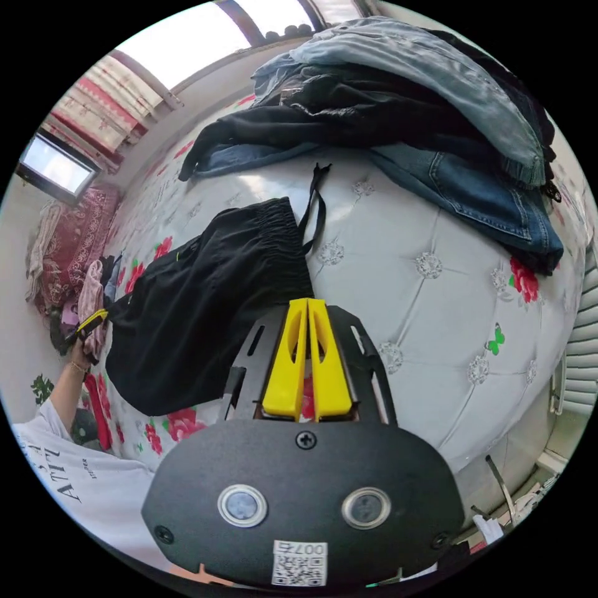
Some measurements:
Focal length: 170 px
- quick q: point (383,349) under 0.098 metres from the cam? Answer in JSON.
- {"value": false}
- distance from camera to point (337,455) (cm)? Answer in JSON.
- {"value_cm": 4.0}
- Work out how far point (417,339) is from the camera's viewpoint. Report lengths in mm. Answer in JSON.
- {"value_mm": 161}
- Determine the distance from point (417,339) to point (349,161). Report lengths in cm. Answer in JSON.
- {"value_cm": 29.6}
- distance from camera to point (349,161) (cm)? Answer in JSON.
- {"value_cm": 23.6}
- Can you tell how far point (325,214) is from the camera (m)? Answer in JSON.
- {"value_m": 0.224}
